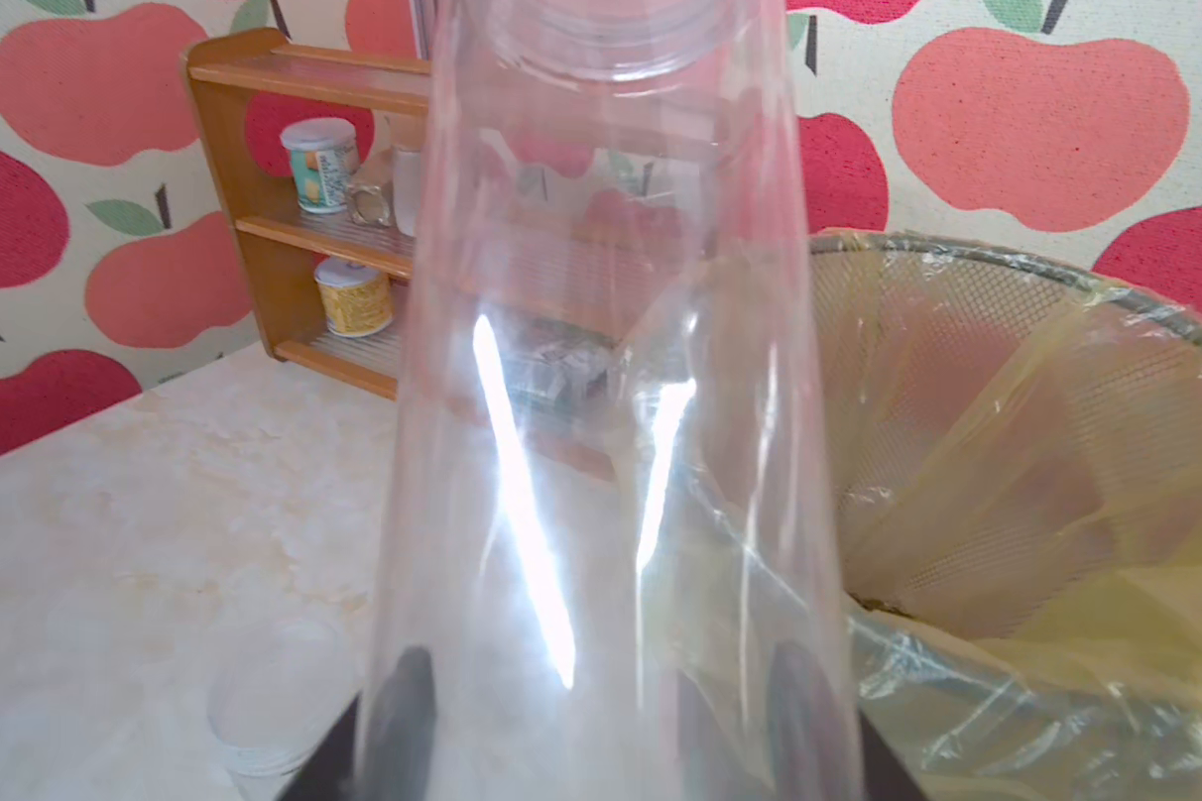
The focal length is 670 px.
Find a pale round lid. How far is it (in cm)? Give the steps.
Pixel: (325, 131)
Edge pixels: (279, 136), (354, 130)
Apparent size = sqrt((354 - 279)^2 + (136 - 130)^2) = 75 px
Real size ≈ 7.1 cm
Depth = focal length * real size / apparent size = 670 * 7.1 / 75 = 63.4 cm
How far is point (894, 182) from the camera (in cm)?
57.7
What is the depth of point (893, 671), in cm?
17.1
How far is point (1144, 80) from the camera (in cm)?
44.8
